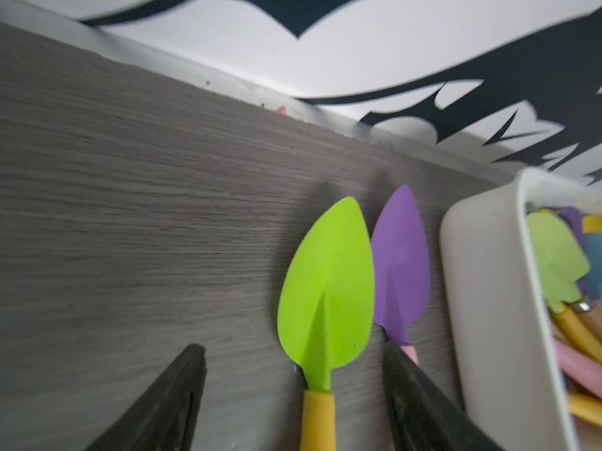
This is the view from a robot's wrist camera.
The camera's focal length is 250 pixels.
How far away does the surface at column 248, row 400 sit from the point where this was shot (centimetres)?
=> 13.3 centimetres
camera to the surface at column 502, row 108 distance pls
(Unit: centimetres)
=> 26.7 centimetres
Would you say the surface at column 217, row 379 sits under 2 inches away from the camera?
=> no
